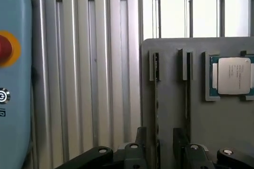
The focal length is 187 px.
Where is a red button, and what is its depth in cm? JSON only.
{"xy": [2, 48], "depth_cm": 17.7}
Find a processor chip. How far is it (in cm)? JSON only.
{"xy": [232, 75], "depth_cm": 21.1}
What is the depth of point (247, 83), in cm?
21.2
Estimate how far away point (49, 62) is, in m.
0.237
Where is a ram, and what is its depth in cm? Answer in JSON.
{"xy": [156, 107], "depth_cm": 20.8}
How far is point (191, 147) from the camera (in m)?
0.109
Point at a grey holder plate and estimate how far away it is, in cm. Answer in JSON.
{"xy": [229, 122], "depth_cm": 22.8}
